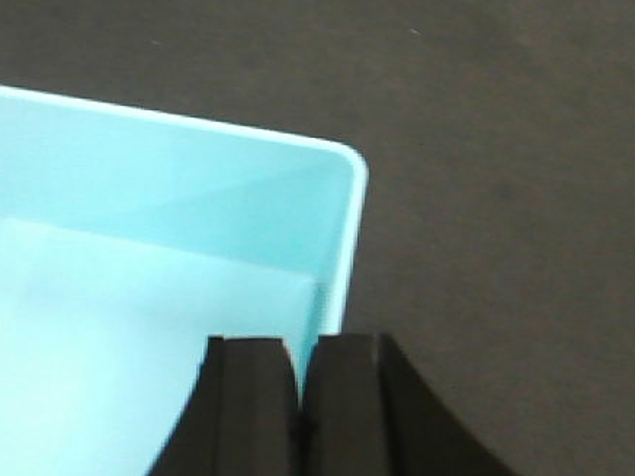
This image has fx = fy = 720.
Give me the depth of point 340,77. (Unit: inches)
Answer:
Roughly 17 inches from the viewpoint.
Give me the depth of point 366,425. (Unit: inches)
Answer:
Roughly 4 inches from the viewpoint.
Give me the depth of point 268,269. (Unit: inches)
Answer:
Roughly 15 inches from the viewpoint.
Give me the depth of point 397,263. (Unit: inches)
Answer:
Roughly 15 inches from the viewpoint.
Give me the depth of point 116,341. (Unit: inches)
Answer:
Roughly 14 inches from the viewpoint.
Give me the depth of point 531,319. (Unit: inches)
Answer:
Roughly 14 inches from the viewpoint.
